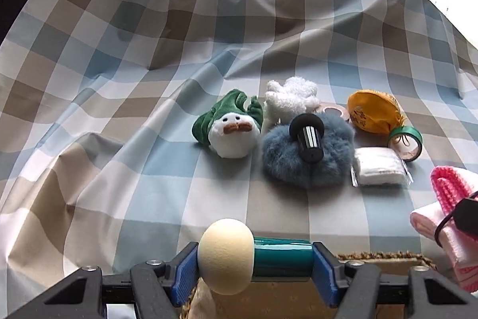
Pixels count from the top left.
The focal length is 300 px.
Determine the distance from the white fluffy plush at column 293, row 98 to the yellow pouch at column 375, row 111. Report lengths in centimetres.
10.5 cm
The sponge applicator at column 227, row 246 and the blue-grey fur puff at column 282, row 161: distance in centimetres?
18.6 cm
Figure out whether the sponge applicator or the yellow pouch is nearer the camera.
the sponge applicator
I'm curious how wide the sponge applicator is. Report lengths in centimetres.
2.5 cm
